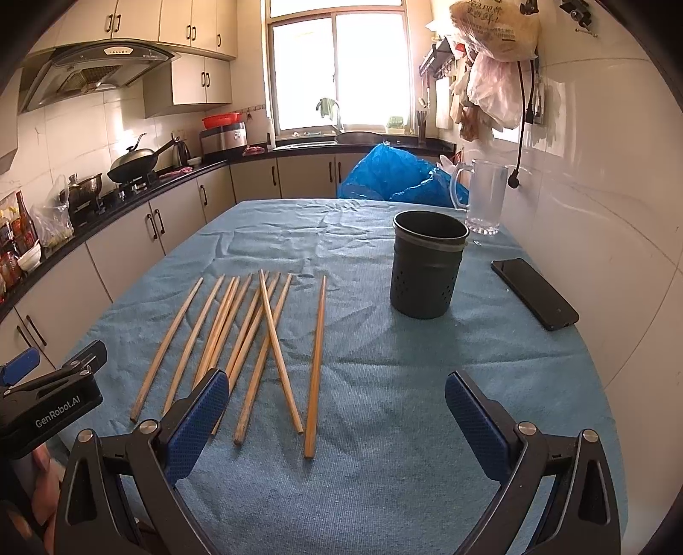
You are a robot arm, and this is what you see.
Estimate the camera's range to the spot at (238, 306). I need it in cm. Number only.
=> 31.1
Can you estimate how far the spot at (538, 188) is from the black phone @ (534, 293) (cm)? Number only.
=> 40.6
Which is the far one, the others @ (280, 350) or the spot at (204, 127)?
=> spot at (204, 127)
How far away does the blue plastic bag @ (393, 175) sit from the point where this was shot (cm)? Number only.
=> 82.6
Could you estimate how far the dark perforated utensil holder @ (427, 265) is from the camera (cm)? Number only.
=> 24.4
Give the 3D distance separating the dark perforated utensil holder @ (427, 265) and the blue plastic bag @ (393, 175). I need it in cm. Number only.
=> 70.6
